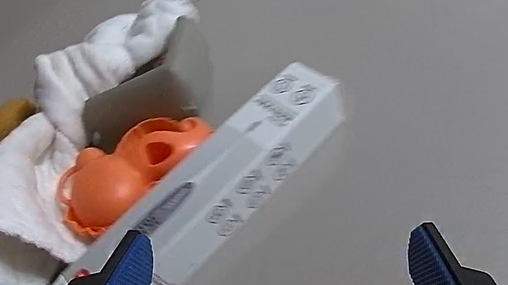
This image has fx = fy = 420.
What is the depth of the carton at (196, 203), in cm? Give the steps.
True size ≈ 3.7 cm
Edge pixels: (168, 172), (229, 238)
Apparent size = √((229 - 168)² + (238 - 172)²) = 90 px
Depth = focal length × true size / apparent size = 420 × 3.7 / 90 = 17.3 cm
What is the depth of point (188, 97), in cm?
20.7
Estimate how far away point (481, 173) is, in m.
0.165
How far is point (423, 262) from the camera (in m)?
0.104
